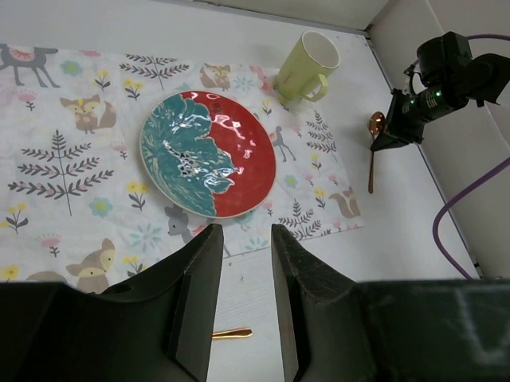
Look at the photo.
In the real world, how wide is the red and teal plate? Roughly 211 millimetres.
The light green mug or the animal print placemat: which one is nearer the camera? The animal print placemat sits closer.
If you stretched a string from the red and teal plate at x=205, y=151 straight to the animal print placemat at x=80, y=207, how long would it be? Best guess: 190 millimetres.
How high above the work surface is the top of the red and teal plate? Its top is 22 millimetres up.
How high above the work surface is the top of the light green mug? Its top is 112 millimetres up.
